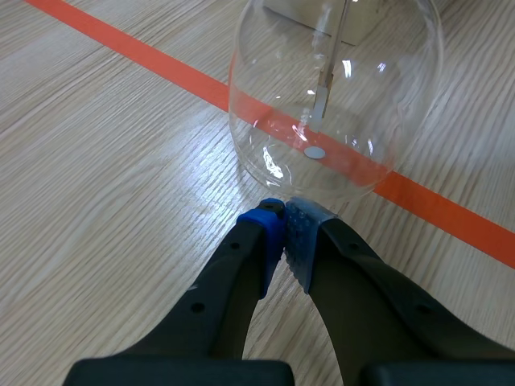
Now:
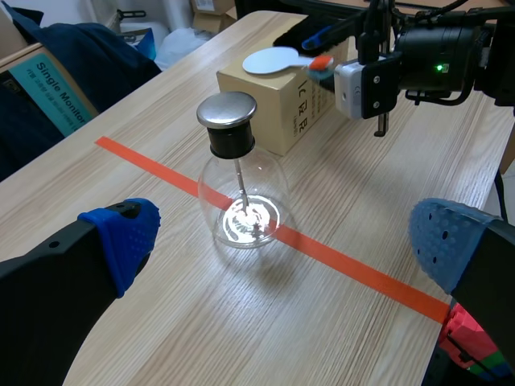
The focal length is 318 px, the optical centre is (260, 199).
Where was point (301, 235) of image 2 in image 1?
[412, 184]
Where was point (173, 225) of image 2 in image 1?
[156, 146]
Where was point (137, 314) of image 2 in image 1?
[75, 331]
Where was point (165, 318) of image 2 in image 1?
hidden
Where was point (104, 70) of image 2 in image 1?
out of view
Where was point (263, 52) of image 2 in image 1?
out of view
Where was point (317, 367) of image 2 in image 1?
out of view
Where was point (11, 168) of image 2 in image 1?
out of view
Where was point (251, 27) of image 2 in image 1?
out of view
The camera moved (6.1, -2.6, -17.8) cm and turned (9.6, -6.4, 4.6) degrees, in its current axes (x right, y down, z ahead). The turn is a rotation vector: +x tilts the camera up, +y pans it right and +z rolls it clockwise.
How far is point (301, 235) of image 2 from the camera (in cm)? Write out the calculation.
Match in image 1: (412, 184)
Lens distortion: small
With the camera's turn undone = (412, 184) rotated by (-9.6, 6.4, -4.6) degrees = (459, 224)
Disparity in x = 459 - 301 = 158 px
Pixels from centre = 459 - 260 = 199 px
Depth = (focal length * move right - pixels from centre * move ahead) / disparity = (318 * 6.1 - 199 * (-17.8)) / 158 = (1939.8 - (-3542.2)) / 158 = 5482 / 158 = 34.7 cm
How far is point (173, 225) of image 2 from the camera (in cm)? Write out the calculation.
Match in image 1: (156, 146)
Lens distortion: small
With the camera's turn undone = (156, 146) rotated by (-9.6, 6.4, -4.6) degrees = (193, 207)
Disparity in x = 193 - 173 = 20 px
Pixels from centre = 193 - 260 = -67 px
Depth = (focal length * move right - pixels from centre * move ahead) / disparity = (318 * 6.1 - (-67) * (-17.8)) / 20 = (1939.8 - 1192.6) / 20 = 747.2 / 20 = 37.4 cm
